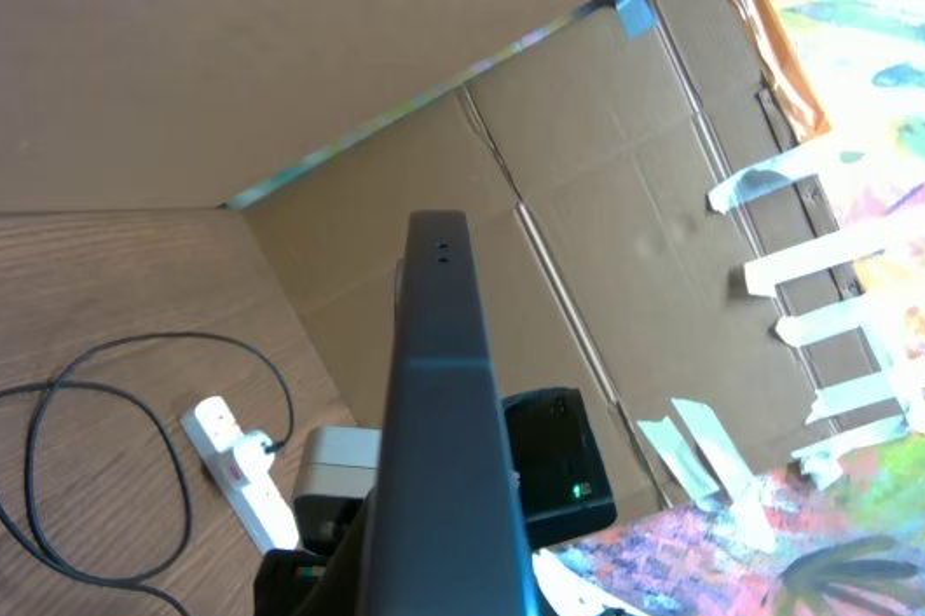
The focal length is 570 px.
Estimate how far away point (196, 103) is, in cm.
54.1
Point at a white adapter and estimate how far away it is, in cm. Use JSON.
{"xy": [234, 454], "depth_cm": 62.3}
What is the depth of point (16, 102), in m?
0.400
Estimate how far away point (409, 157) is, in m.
0.940
